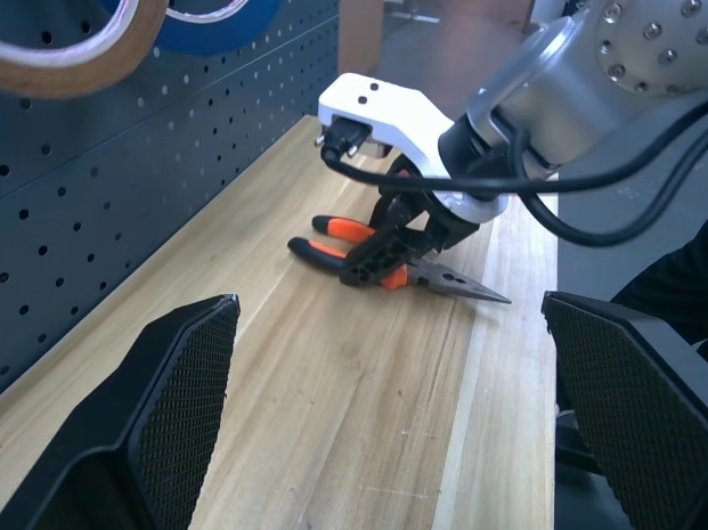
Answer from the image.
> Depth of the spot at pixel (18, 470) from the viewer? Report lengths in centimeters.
About 21.9 centimeters.
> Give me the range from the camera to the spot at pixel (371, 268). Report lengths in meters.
About 0.303 meters.
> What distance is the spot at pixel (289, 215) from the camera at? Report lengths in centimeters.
About 38.7 centimeters.
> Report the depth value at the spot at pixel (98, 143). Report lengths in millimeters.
About 257 millimeters.
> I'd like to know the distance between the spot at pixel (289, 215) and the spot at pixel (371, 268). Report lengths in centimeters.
About 11.6 centimeters.
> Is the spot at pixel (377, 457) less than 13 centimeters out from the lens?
No.
